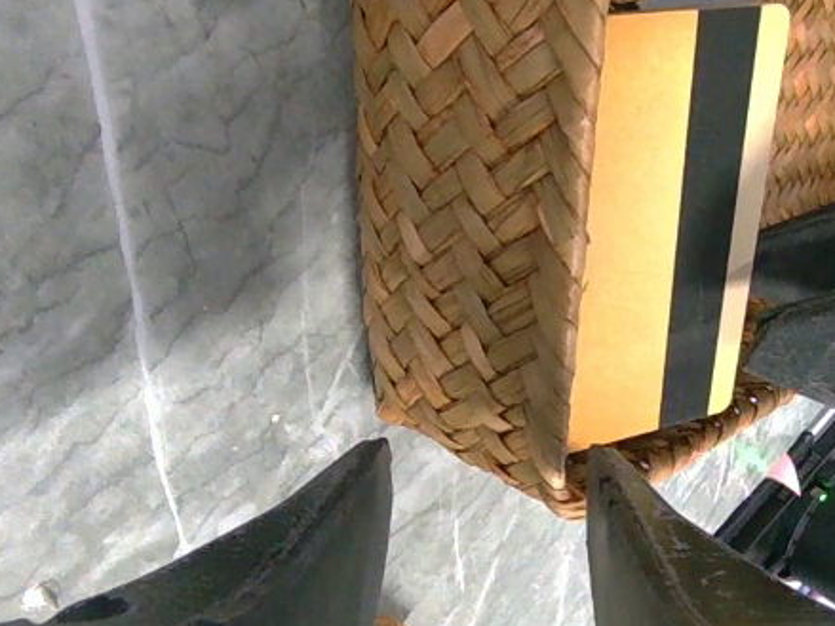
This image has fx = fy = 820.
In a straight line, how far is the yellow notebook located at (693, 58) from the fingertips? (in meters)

0.078 meters

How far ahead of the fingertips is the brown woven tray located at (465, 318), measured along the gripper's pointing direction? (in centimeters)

1.9 centimeters

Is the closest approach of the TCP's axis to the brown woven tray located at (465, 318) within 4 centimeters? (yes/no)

yes

